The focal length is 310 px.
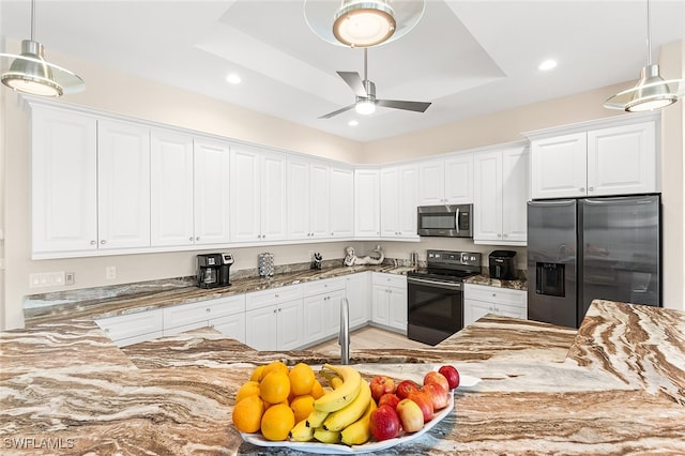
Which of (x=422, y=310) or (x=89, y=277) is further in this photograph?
(x=422, y=310)

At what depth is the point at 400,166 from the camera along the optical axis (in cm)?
479

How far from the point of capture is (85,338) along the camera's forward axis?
5.56ft

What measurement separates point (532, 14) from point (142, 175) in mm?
3363

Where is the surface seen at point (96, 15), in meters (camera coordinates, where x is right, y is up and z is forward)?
(-1.72, 1.49, 2.18)

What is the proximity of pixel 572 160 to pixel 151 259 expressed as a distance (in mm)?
4306

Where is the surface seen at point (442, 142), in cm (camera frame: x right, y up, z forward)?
(150, 127, 466)

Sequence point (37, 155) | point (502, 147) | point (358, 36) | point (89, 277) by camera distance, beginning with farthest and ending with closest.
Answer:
point (502, 147), point (89, 277), point (37, 155), point (358, 36)

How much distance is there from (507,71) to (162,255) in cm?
389

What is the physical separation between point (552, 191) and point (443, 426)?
121 inches

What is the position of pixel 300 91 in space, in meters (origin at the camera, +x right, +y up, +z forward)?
(-0.47, 1.51, 3.43)

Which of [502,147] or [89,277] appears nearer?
[89,277]

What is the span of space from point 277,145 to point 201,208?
1.54 m

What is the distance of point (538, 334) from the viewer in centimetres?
180

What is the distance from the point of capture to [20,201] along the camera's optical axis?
245 cm

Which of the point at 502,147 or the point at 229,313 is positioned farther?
the point at 502,147

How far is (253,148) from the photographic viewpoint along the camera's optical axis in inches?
146

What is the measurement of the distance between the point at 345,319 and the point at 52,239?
8.22 ft

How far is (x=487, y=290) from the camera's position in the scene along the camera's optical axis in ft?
12.0

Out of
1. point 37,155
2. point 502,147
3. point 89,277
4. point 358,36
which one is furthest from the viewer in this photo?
point 502,147

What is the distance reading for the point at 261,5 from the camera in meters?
2.40

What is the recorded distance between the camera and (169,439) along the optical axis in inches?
32.7

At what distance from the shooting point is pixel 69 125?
8.12 feet
